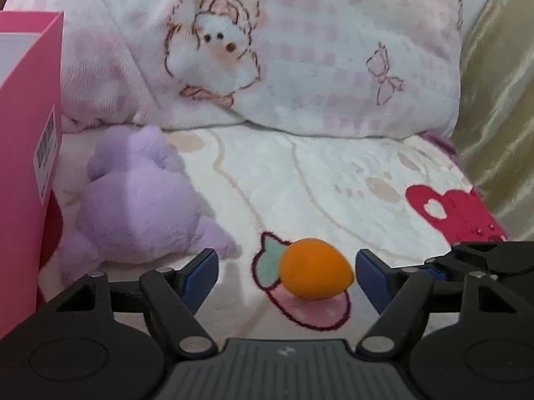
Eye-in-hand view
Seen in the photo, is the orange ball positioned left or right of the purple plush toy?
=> right
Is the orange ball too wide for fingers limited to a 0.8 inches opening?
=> Yes
